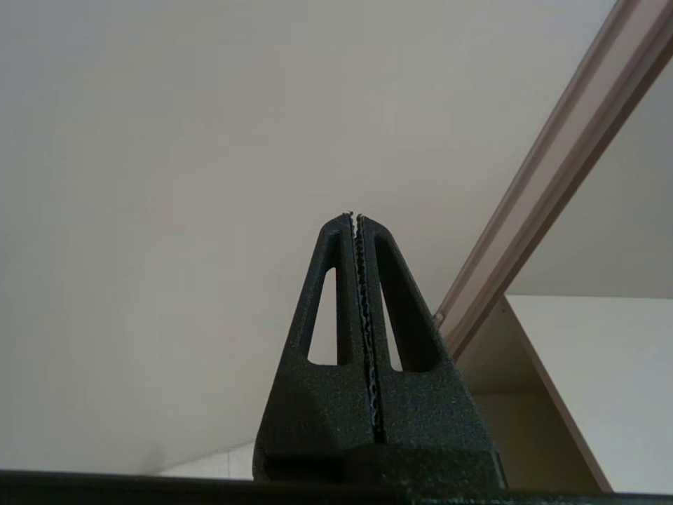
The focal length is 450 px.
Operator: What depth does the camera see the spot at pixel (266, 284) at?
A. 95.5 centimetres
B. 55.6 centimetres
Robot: B.
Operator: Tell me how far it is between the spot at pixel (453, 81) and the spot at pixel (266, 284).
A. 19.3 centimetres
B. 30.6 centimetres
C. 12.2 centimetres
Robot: B.
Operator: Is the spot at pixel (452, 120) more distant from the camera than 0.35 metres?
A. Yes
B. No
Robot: A.
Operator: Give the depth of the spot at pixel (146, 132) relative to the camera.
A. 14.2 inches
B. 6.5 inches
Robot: A.
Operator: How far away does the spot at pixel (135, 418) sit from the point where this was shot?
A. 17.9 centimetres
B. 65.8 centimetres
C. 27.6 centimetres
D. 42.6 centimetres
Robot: B.
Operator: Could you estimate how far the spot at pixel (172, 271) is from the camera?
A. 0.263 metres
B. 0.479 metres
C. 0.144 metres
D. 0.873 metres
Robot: B.
